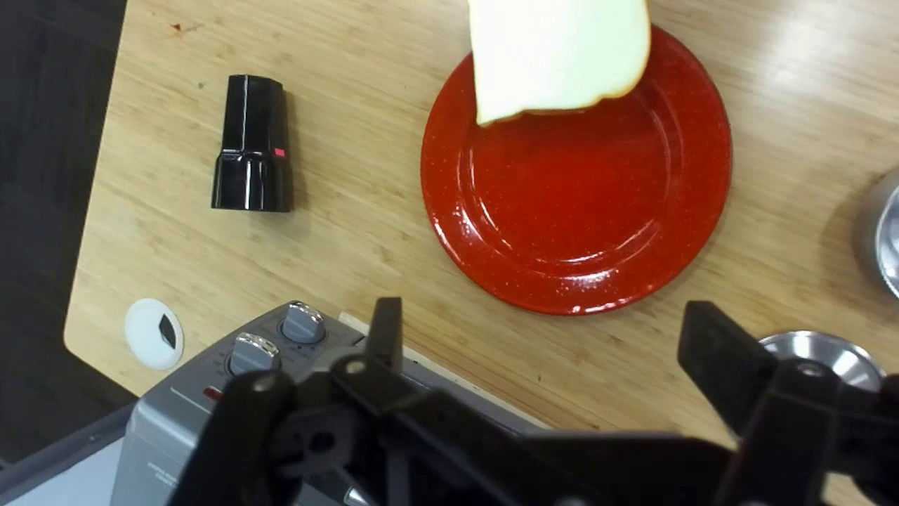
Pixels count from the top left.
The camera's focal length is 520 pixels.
### How long would a straight line from the bread near (555,49) to the plate near (576,197) be? Use centimetres. Round it. Just the number.
13

### Which is at a greater distance from the camera, the bread or the cup?
cup

### Quick one: depth of the plate? Use centimetres. Round it. Just the number.
46

### Next: overall length of the cup. Use centimetres. Round it. Just the number.
13

